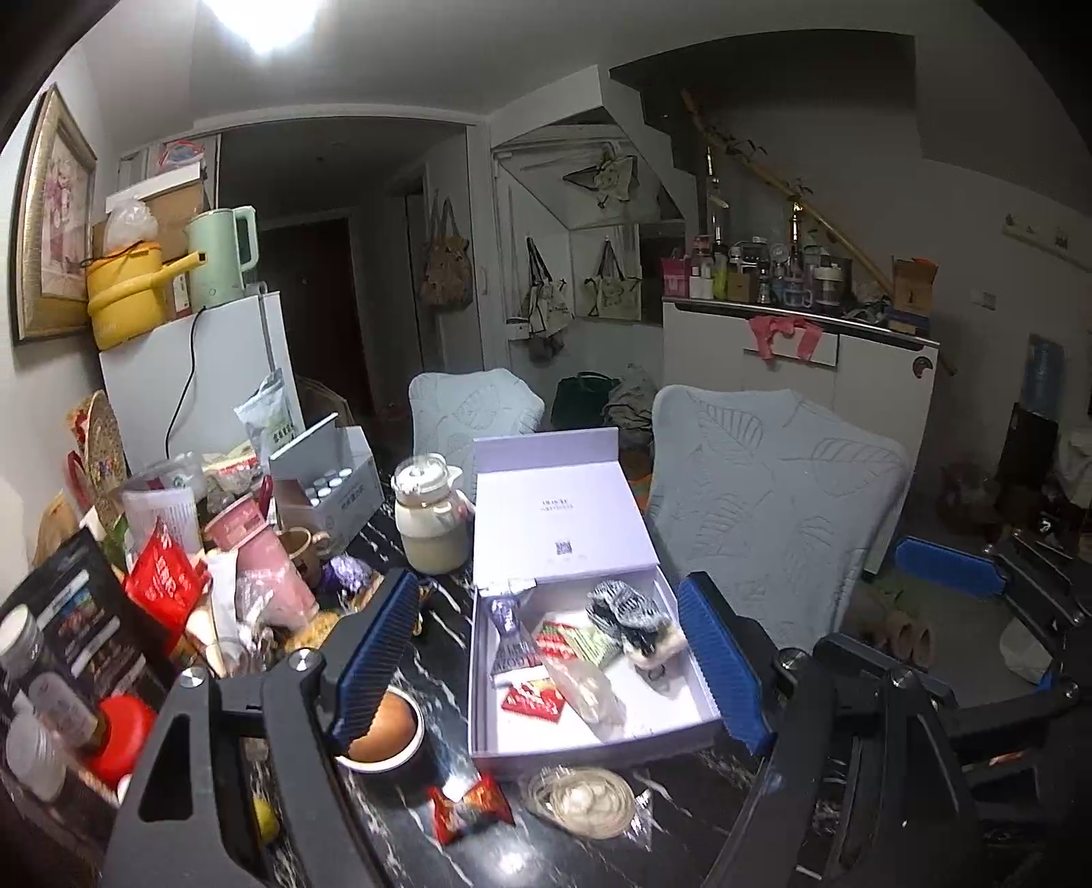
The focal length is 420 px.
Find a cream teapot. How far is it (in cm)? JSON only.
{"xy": [430, 526], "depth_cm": 53.5}
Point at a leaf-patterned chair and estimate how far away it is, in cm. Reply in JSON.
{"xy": [772, 506], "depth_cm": 58.8}
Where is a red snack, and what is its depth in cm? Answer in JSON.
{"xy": [471, 807], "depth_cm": 25.1}
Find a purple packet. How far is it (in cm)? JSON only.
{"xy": [509, 629], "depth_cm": 41.4}
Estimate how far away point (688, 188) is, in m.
1.610
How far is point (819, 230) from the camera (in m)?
1.317
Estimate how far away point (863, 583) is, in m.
1.309
